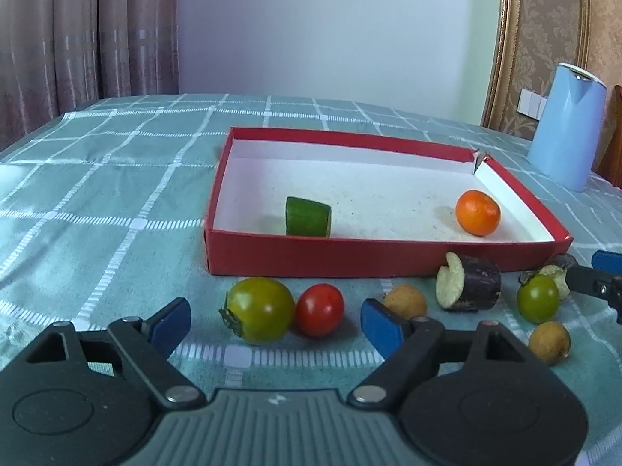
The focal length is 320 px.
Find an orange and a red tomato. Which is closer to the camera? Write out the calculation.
Orange: at (477, 212), depth ≈ 23.8 cm
Red tomato: at (320, 308), depth ≈ 15.5 cm
Depths: 15.5 < 23.8
Answer: red tomato
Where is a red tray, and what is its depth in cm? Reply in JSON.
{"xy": [391, 192], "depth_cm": 29.9}
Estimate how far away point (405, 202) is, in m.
0.29
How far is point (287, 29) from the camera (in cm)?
102.0
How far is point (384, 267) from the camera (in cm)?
19.3
